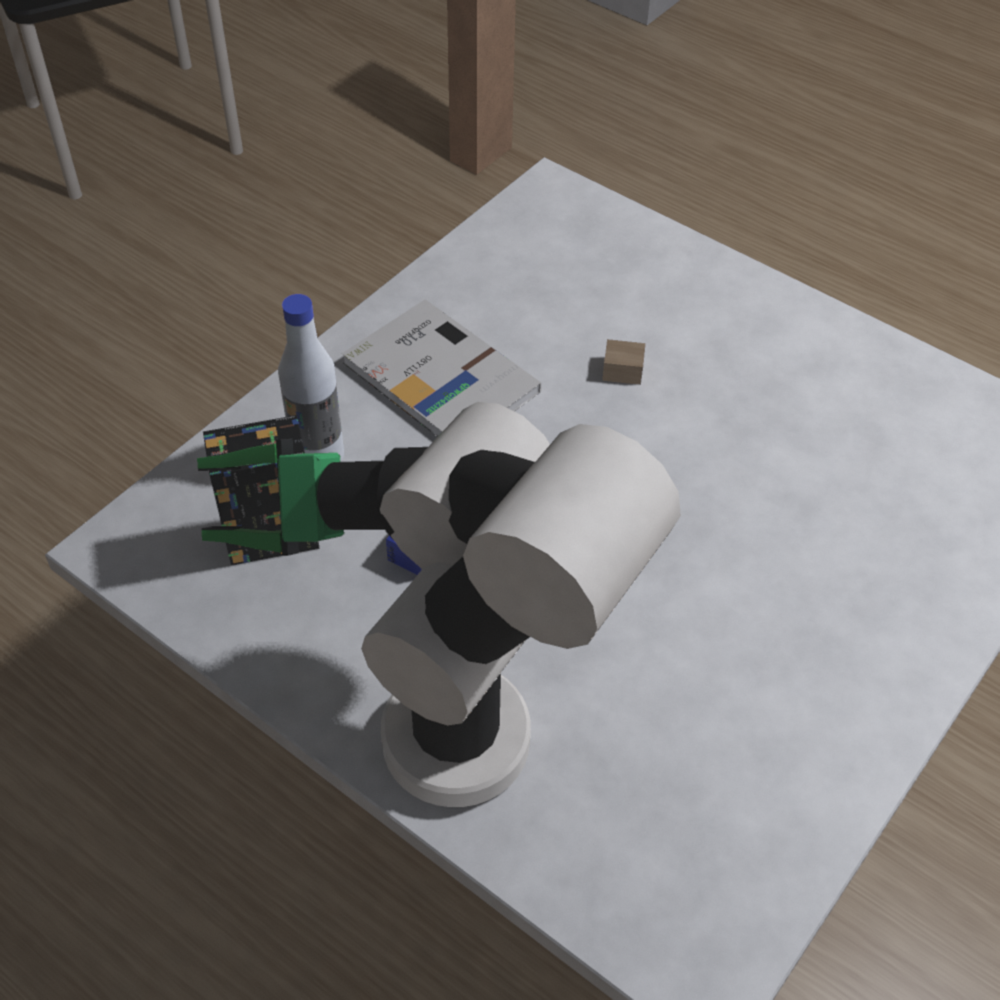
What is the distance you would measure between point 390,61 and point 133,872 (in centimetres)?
215.3

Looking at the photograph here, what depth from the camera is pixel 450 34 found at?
2.850 metres

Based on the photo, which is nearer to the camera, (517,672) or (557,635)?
(557,635)

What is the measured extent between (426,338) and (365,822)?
82.6cm

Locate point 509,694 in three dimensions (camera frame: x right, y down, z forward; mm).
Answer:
(9, 189, 1306)

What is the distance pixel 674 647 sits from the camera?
1.384m

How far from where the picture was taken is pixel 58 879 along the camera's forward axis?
6.591ft

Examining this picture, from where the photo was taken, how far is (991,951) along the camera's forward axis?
1959 mm

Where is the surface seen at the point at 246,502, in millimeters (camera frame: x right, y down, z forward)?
(-258, 3, 1369)

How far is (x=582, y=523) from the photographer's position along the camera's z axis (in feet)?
2.959

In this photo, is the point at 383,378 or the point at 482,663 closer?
the point at 482,663

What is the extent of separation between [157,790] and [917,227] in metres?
2.011

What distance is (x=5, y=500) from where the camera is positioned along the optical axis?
2464 millimetres

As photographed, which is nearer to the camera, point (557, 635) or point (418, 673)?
point (557, 635)

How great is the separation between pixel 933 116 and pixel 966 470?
1.996 m

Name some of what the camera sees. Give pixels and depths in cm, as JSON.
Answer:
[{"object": "bottle", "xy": [309, 380], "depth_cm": 141.3}]

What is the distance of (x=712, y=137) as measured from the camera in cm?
318.6

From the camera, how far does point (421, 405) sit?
61.81 inches
